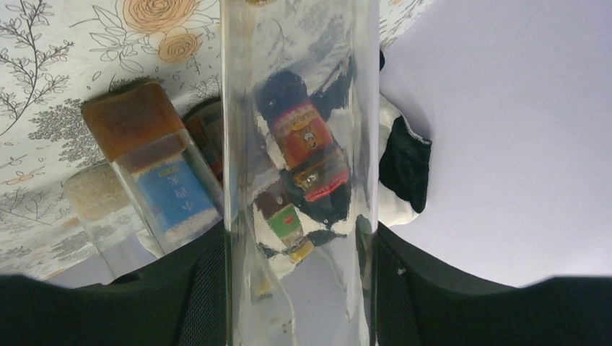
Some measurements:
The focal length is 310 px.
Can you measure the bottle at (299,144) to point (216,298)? 5.5 cm
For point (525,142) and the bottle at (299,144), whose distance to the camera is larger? point (525,142)
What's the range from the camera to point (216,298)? 9.5 cm
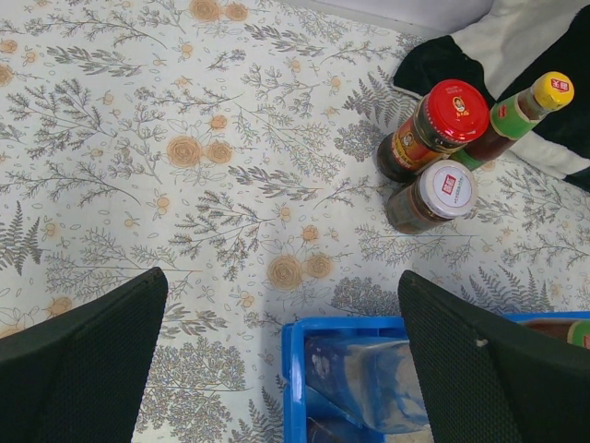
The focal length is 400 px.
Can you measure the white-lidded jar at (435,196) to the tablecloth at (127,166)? 33.5 cm
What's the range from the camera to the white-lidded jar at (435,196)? 40.4 cm
